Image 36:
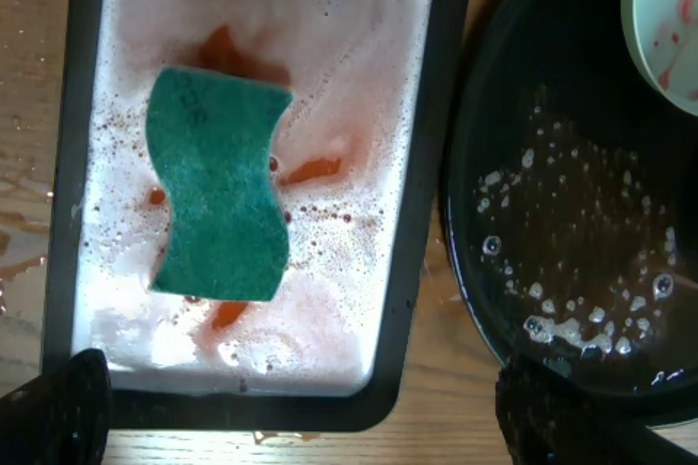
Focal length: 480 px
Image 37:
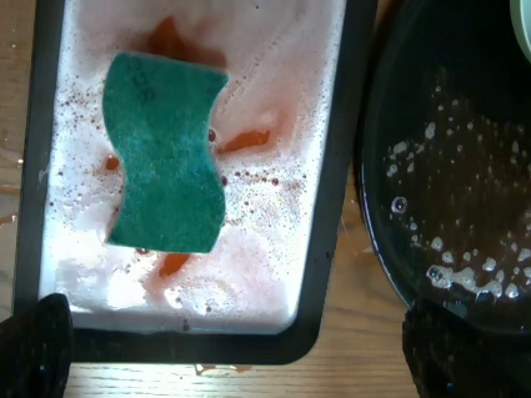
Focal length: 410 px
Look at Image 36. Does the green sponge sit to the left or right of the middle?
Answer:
Left.
